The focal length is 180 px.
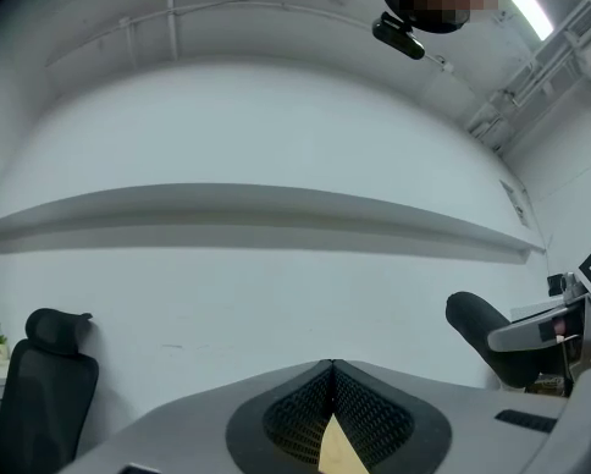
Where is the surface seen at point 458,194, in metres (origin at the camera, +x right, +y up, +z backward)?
(0.935, 0.291, -0.834)

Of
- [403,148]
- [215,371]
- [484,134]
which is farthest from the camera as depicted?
[484,134]

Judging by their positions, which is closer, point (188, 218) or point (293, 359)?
point (293, 359)

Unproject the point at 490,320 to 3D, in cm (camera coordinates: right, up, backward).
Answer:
(22.9, -9.3, -13.0)

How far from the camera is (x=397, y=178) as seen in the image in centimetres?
76.2

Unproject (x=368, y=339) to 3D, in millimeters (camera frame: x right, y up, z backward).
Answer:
(257, -371, -569)

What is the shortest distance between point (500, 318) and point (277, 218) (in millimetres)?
731

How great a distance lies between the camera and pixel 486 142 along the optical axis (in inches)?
64.78

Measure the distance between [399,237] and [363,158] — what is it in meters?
0.415

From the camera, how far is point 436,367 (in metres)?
0.524

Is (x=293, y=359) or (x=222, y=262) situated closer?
(x=293, y=359)

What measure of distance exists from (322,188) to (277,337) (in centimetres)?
53.2

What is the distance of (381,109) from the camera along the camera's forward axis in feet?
3.735

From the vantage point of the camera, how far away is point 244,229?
723mm

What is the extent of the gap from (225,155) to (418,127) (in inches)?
54.01

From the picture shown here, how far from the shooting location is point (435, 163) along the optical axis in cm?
93.5

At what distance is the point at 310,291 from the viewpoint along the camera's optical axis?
63.5 centimetres

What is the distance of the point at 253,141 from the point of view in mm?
730

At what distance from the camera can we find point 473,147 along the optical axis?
139.2 centimetres

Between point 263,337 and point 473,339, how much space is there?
561mm

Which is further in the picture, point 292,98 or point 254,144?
point 292,98

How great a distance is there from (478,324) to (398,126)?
1.343 meters

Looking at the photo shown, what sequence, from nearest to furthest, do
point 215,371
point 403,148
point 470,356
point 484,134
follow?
point 215,371
point 470,356
point 403,148
point 484,134
